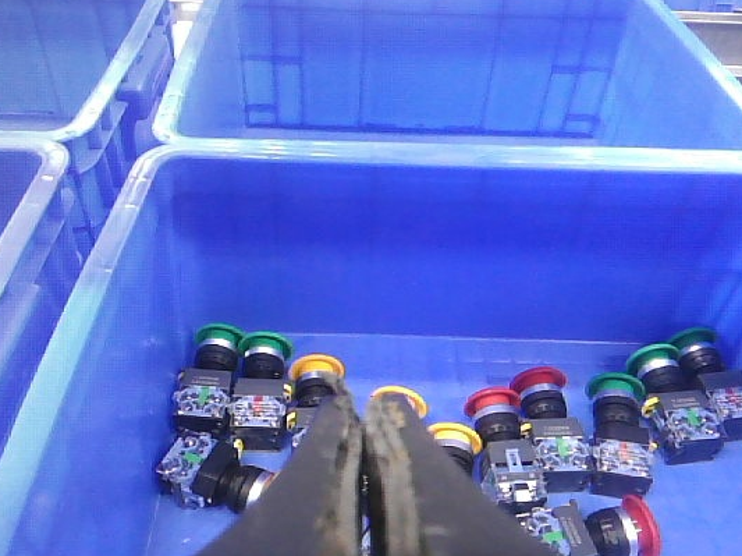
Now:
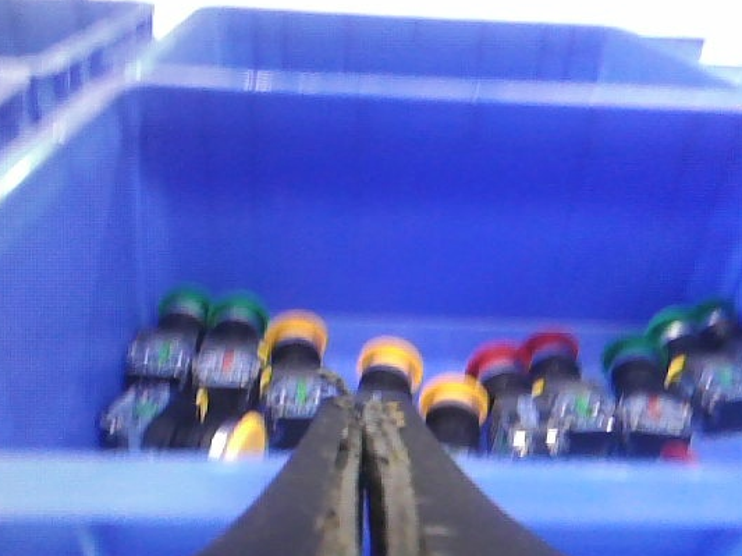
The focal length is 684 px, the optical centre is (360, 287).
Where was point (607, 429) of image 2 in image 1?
[583, 468]
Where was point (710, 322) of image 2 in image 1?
[691, 348]
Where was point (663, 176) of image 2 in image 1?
[658, 225]
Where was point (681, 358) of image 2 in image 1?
[657, 394]
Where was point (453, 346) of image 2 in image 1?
[456, 365]
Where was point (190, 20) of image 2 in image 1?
[208, 15]
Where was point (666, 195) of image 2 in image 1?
[659, 240]
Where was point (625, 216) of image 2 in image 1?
[620, 257]
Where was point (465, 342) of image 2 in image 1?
[468, 360]
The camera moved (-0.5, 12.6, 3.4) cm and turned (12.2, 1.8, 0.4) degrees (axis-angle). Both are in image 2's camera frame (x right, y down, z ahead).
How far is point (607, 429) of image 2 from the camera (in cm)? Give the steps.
In image 1: (583, 468)
Lens distortion: small
With the camera's turn undone = (583, 468) rotated by (-12.2, -1.8, -0.4) degrees = (579, 631)
Disparity in y = 631 - 429 = 202 px
Pixels from centre = 631 - 287 = 344 px
Depth = (focal length · move down - pixels from centre · move ahead) / disparity = (684 · 12.6 - 344 · 3.4) / 202 = (8618.4 - 1169.6) / 202 = 7448.8 / 202 = 36.9 cm
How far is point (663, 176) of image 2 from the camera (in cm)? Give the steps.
In image 1: (658, 225)
Lens distortion: small
With the camera's turn undone = (658, 225) rotated by (-12.2, -1.8, -0.4) degrees = (634, 369)
Disparity in y = 369 - 176 = 193 px
Pixels from centre = 369 - 287 = 82 px
Depth = (focal length · move down - pixels from centre · move ahead) / disparity = (684 · 12.6 - 82 · 3.4) / 193 = (8618.4 - 278.8) / 193 = 8339.6 / 193 = 43.2 cm
